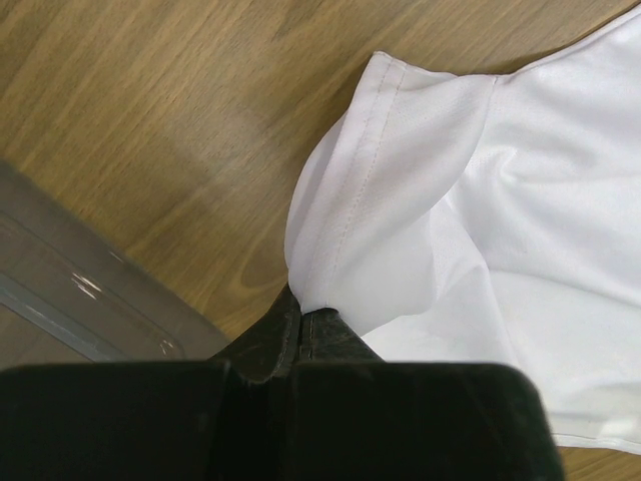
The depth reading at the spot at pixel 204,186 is 19.7 cm.
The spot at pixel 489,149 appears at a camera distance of 18.8 cm.
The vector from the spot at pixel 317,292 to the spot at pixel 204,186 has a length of 10.2 cm.
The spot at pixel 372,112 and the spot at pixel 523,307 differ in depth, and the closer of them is the spot at pixel 372,112.
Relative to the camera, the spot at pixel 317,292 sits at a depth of 12.7 cm.
